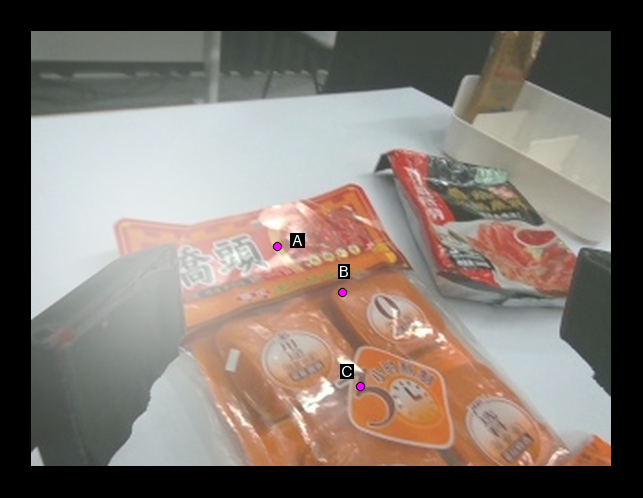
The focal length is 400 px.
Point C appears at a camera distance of 18 cm.
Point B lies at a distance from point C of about 7 cm.
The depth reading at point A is 27 cm.
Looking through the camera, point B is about 24 cm away.
